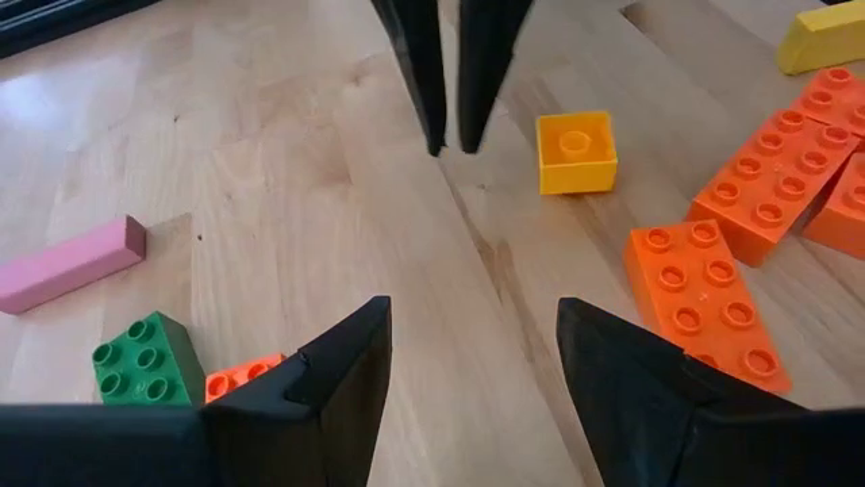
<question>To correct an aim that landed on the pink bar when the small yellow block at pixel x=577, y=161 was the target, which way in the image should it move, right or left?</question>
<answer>right</answer>
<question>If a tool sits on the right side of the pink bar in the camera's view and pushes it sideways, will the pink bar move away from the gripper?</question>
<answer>yes</answer>
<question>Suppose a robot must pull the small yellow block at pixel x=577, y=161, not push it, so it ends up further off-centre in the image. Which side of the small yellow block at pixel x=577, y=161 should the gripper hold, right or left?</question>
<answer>right</answer>
